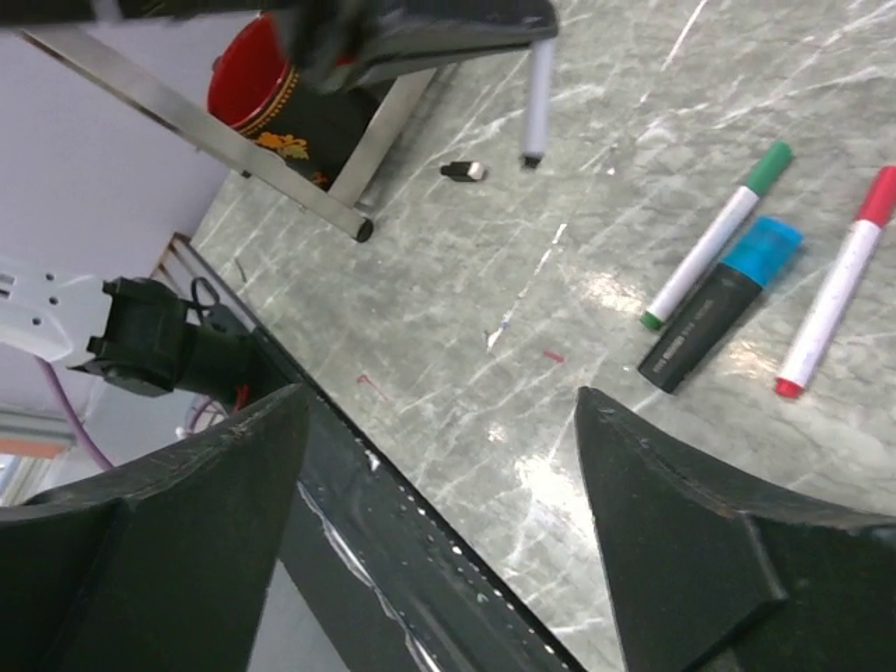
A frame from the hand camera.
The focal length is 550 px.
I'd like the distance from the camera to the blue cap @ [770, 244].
About 28 centimetres
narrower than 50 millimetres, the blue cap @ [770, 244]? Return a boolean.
True
